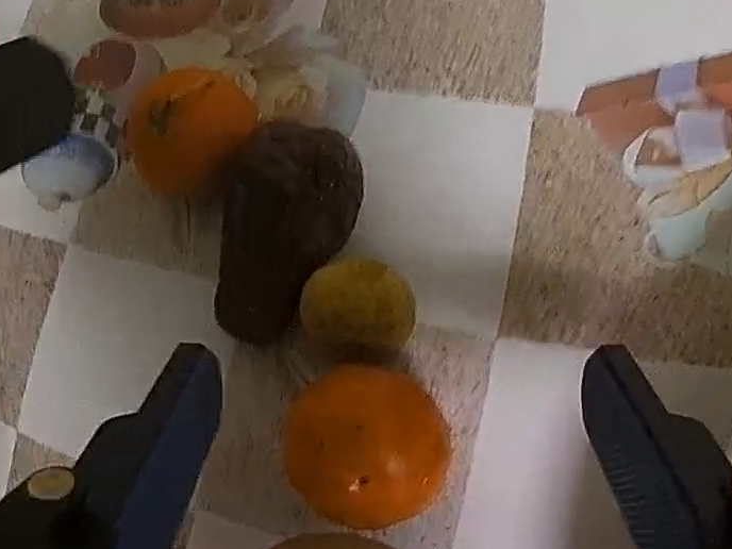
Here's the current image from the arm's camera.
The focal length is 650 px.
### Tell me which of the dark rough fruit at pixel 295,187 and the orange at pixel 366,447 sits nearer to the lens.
The orange.

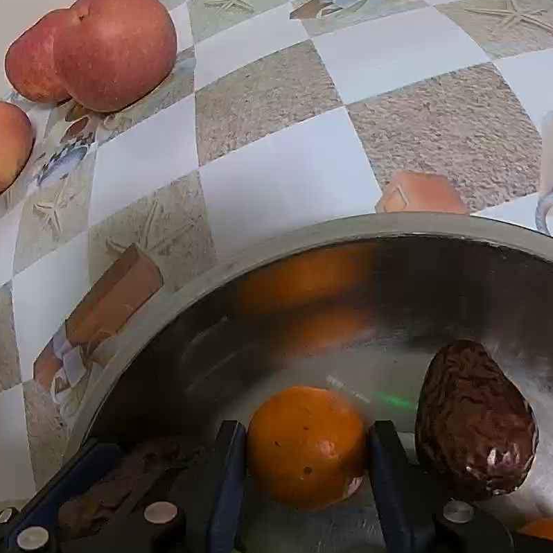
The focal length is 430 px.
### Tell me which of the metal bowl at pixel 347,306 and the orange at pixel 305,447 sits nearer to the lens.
The orange.

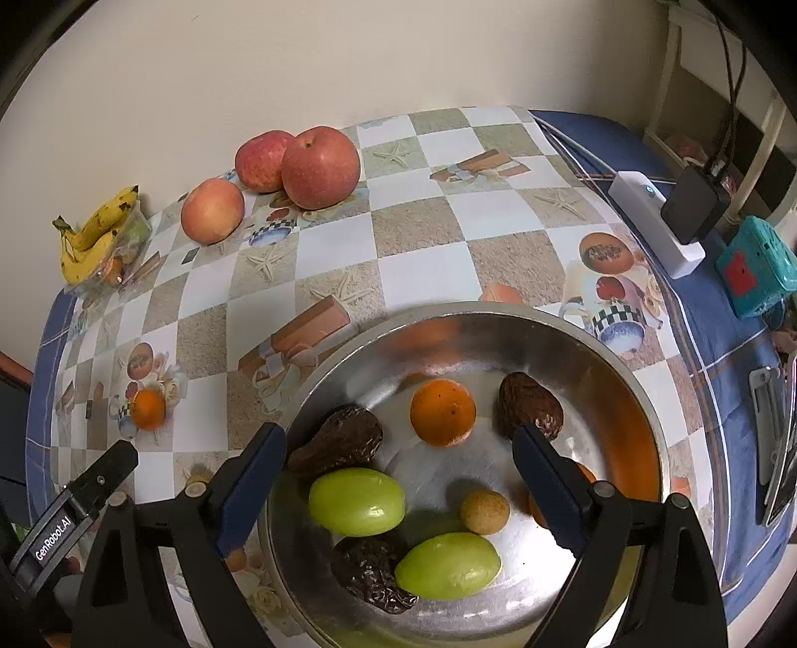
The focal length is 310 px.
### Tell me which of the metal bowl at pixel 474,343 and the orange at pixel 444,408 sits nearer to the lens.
The orange.

